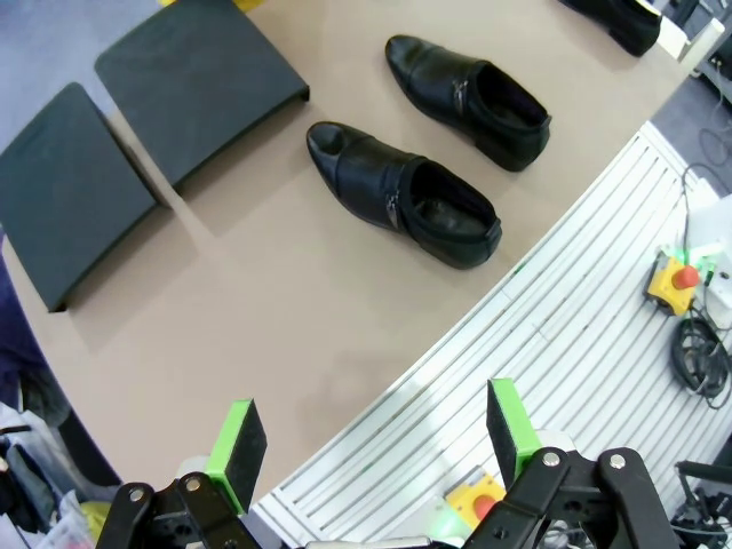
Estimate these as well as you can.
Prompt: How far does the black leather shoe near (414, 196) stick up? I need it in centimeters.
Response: approximately 8.9 centimetres

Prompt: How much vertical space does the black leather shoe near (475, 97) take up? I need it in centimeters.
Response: approximately 9.8 centimetres

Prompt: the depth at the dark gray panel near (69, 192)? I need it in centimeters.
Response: approximately 43.3 centimetres

